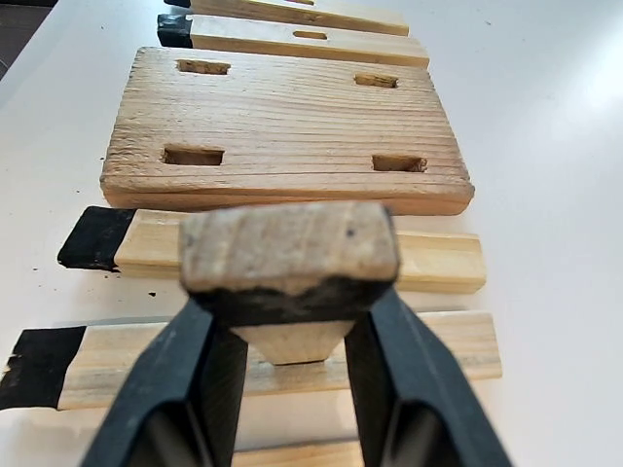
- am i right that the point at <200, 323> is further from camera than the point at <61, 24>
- no
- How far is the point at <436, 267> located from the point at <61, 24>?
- My estimate is 37.9 cm.
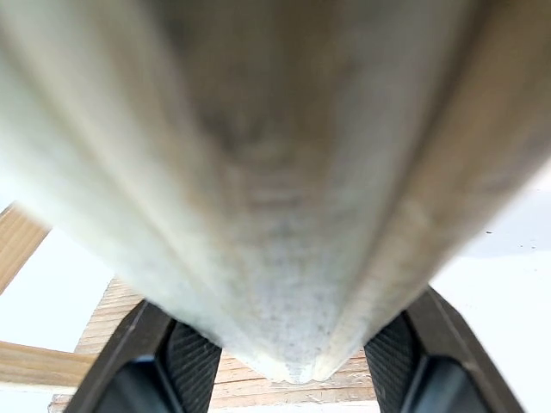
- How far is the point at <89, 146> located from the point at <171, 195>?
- My estimate is 1.4 cm.
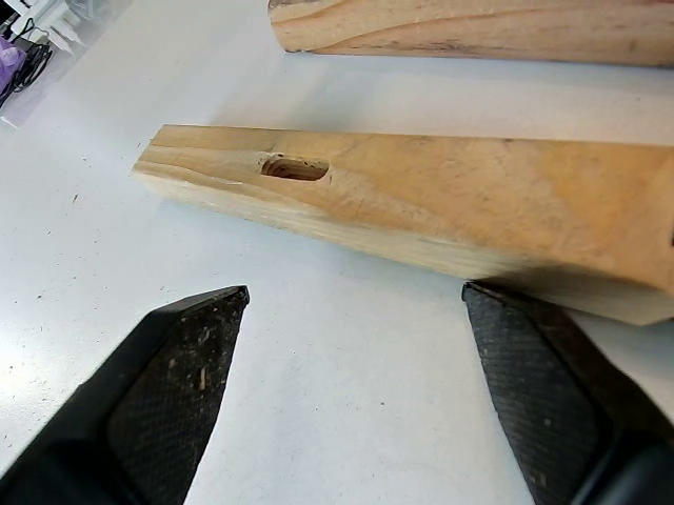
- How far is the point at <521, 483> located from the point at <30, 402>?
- My estimate is 21.5 cm.
